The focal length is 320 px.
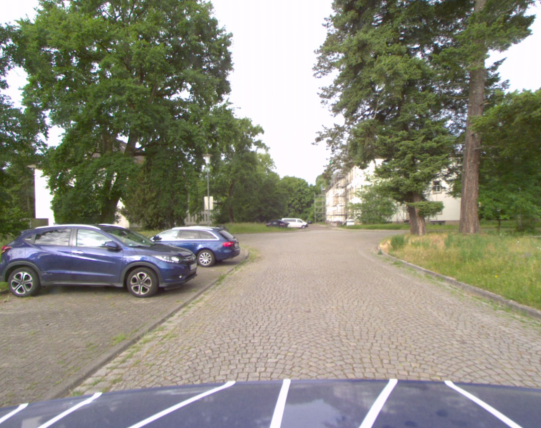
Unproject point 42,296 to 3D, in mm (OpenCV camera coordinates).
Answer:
(-5469, 2004, 7906)

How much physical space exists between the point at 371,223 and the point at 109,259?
49646 mm

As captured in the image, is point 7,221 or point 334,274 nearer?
point 334,274

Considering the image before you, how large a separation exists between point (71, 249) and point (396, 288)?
294 inches

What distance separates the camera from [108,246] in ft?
27.9

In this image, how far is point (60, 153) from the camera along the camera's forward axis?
28.7 metres

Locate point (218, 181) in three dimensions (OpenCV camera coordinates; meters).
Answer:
(-9.55, -6.04, 60.18)

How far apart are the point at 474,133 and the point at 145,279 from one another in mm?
16680

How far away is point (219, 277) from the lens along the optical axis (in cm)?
1002

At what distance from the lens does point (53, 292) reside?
8289mm

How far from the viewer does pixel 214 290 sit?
27.6ft

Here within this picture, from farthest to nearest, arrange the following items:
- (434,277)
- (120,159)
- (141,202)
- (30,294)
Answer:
(141,202) > (120,159) > (434,277) > (30,294)

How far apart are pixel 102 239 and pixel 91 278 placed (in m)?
0.85

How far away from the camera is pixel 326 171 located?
23219mm

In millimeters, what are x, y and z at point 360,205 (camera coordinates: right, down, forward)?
(13592, -1222, 46476)

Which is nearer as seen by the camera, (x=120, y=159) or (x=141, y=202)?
(x=120, y=159)

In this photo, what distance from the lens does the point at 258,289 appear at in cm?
788

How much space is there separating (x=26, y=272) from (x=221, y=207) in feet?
194

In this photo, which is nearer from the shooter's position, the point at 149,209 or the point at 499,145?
the point at 499,145

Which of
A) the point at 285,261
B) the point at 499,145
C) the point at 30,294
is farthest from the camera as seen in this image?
the point at 499,145

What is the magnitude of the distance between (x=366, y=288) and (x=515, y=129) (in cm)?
1262

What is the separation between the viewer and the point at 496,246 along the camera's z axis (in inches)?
435

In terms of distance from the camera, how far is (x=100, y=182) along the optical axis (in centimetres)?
2423
